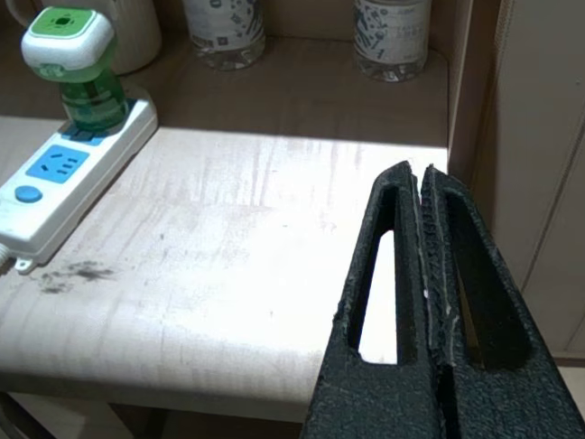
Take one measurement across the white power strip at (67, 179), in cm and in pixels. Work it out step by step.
Actual size ≈ 15.9 cm
Edges: (3, 244), (148, 99)
Size in pixels = sqrt((148 - 3)^2 + (244 - 99)^2) = 205 px
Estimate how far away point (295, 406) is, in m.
0.381
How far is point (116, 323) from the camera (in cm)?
38.2
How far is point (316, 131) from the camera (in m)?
0.497
